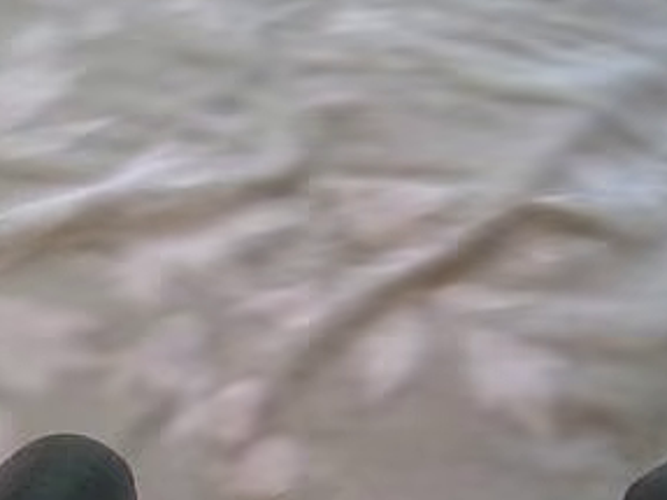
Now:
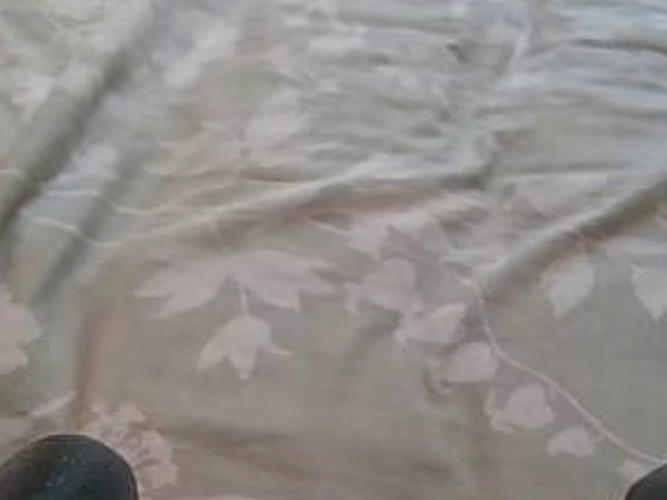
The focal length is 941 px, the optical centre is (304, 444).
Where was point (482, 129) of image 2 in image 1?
[302, 99]
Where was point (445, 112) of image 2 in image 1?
[255, 72]
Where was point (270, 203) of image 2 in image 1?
[16, 218]
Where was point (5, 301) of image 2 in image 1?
out of view
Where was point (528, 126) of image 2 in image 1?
[360, 102]
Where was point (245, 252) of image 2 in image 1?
out of view
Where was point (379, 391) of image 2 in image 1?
out of view
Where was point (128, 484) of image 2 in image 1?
on the gripper
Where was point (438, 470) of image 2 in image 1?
out of view
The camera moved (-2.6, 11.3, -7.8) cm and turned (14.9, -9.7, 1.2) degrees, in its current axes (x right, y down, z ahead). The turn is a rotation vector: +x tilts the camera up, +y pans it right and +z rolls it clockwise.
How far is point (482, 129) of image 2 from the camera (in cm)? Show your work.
In image 1: (302, 99)
Lens distortion: small
Corrected for the turn = (302, 99) rotated by (-14.9, 9.7, -1.2) degrees = (455, 354)
Parallax in y = 354 - 129 = 225 px
Pixels from centre = 354 - 444 = -90 px
Depth = (focal length * move down - pixels from centre * move ahead) / parallax = (941 * 11.3 - (-90) * (-7.8)) / 225 = (10633.3 - 702) / 225 = 9931.3 / 225 = 44.1 cm
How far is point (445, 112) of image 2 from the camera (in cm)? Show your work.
In image 1: (255, 72)
Lens distortion: small
Corrected for the turn = (255, 72) rotated by (-14.9, 9.7, -1.2) degrees = (409, 333)
Parallax in y = 333 - 112 = 221 px
Pixels from centre = 333 - 444 = -111 px
Depth = (focal length * move down - pixels from centre * move ahead) / parallax = (941 * 11.3 - (-111) * (-7.8)) / 221 = (10633.3 - 865.8) / 221 = 9767.5 / 221 = 44.2 cm
